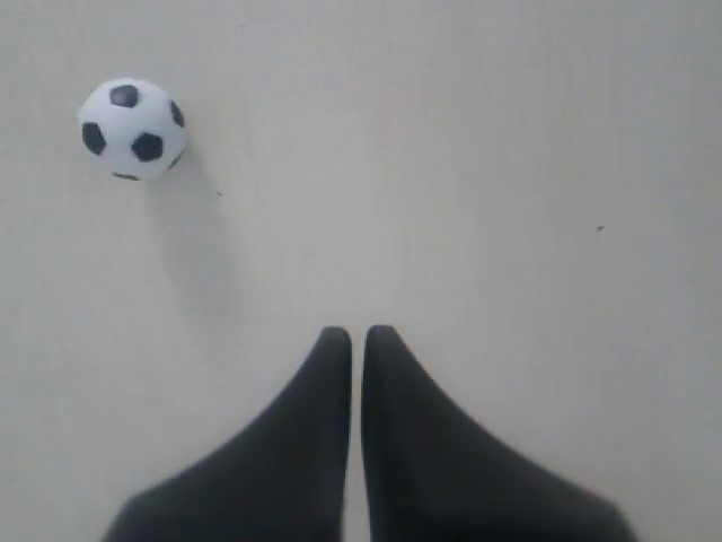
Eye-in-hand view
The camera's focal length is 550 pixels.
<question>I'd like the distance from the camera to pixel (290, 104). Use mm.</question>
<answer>200 millimetres.</answer>
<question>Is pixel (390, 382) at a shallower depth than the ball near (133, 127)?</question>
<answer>Yes.</answer>
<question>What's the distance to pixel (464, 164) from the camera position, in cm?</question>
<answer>19.2 centimetres.</answer>
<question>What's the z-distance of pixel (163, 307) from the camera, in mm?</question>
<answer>238 millimetres.</answer>
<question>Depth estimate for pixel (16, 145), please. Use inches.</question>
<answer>9.1 inches.</answer>
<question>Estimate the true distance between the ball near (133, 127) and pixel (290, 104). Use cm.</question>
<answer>5.3 centimetres.</answer>
